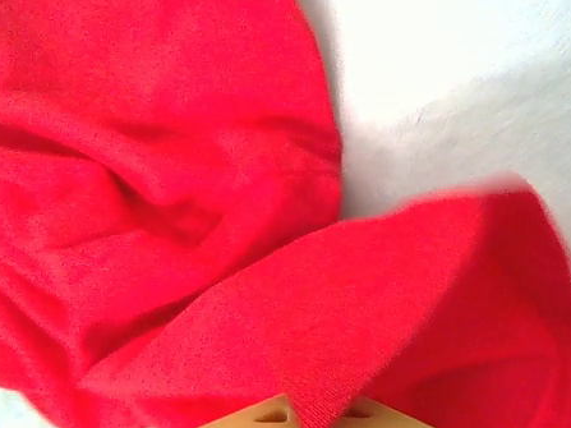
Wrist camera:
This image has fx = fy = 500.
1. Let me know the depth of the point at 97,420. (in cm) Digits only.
23.2
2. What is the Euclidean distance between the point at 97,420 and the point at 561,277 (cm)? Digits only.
20.5
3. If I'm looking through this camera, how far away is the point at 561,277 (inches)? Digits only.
5.2
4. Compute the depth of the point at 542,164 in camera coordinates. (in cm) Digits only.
14.4
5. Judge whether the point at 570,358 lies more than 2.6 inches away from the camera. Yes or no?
Yes
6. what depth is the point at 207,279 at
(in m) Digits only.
0.174
